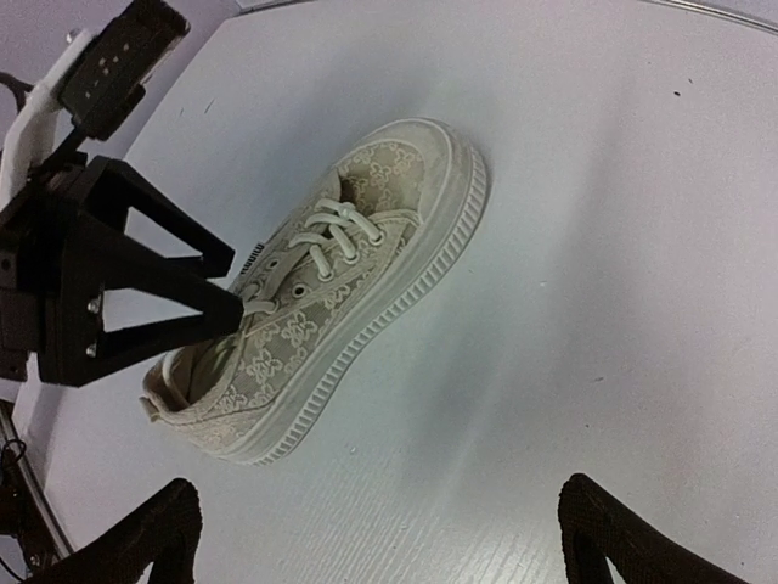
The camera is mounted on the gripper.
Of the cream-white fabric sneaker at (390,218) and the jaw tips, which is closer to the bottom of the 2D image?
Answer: the jaw tips
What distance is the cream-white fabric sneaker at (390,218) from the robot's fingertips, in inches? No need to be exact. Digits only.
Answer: 6
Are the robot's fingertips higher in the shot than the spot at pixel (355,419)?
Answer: no
